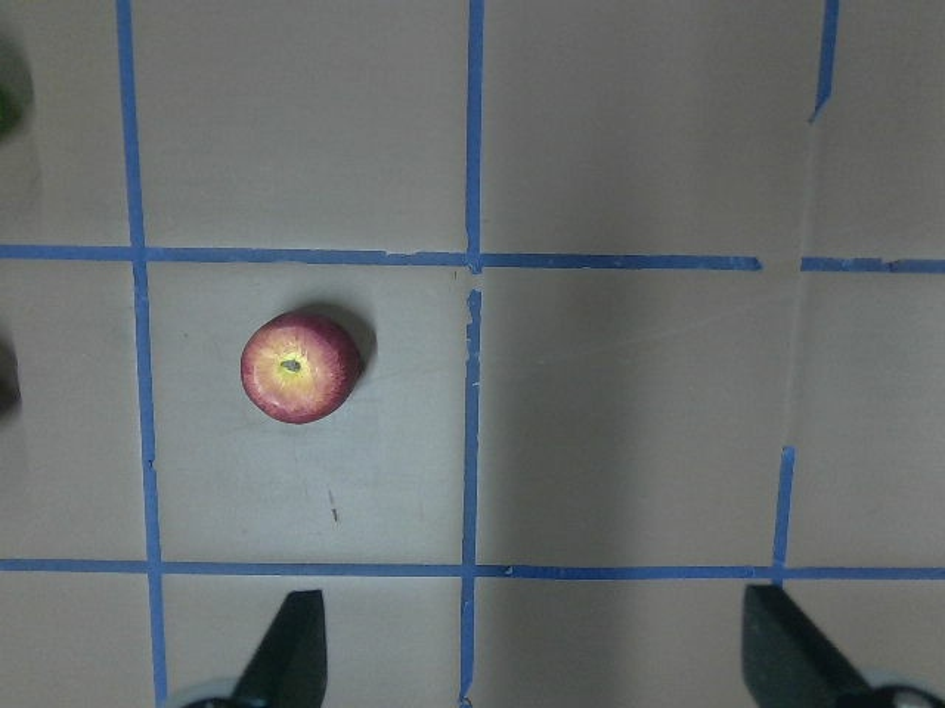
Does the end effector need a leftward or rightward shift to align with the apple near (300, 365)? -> left
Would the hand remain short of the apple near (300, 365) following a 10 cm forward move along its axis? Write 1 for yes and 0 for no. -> 1
